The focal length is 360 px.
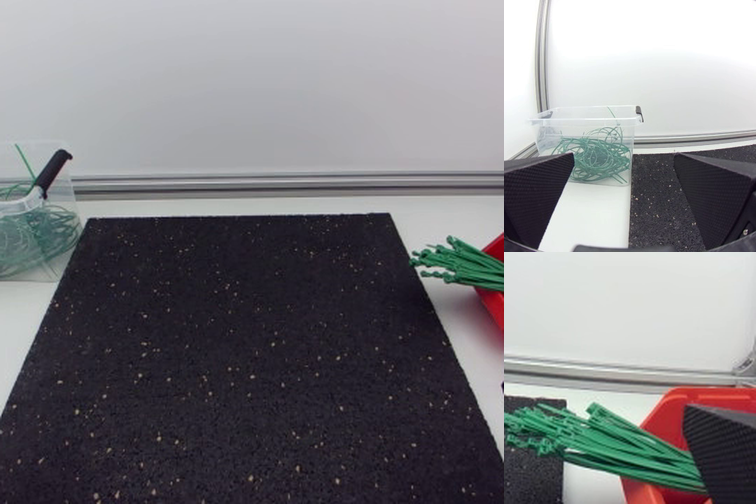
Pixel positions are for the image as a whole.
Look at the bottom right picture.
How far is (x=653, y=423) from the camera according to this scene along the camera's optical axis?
0.333 meters

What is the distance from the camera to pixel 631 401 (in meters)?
0.597

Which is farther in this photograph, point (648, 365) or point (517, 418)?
point (648, 365)

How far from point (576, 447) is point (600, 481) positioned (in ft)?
0.427

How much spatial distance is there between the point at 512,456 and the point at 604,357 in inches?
12.21

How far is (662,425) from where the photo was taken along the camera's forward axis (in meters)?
0.335

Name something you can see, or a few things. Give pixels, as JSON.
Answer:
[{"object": "green ties", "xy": [602, 445]}]

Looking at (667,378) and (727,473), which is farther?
(667,378)

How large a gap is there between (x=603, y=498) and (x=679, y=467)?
9.2cm

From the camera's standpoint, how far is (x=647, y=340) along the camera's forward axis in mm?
645

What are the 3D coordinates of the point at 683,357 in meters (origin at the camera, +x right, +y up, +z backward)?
(0.101, 0.037, -0.668)

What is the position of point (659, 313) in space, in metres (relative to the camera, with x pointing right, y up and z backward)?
(0.054, 0.114, -0.630)

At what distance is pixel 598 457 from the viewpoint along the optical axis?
0.890 feet

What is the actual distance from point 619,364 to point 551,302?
0.539ft

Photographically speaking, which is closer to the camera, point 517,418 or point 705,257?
point 517,418

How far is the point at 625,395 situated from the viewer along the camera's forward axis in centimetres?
61.3

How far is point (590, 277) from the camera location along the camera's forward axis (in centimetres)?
58.8

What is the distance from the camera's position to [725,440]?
0.317ft
